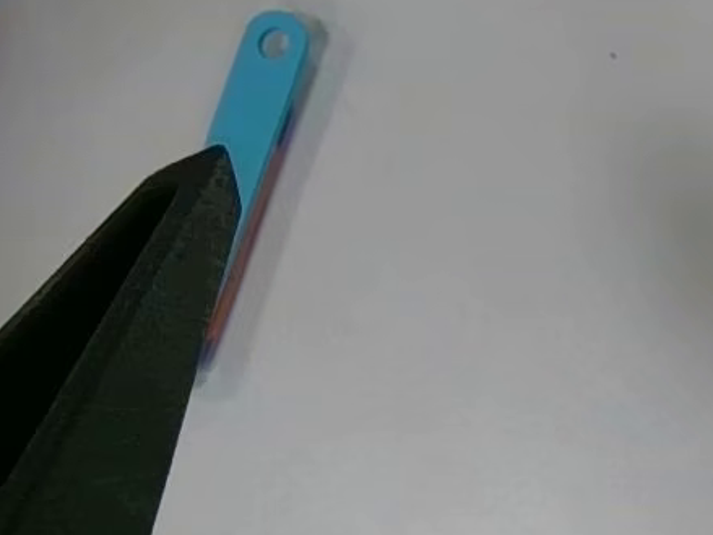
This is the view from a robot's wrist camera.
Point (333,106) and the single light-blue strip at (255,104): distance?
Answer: ~2 centimetres.
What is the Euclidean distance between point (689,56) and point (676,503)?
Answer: ~12 centimetres.
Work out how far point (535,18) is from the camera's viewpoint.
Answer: ~30 centimetres.
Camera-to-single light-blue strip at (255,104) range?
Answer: ~32 centimetres.
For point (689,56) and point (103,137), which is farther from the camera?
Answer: Point (103,137).
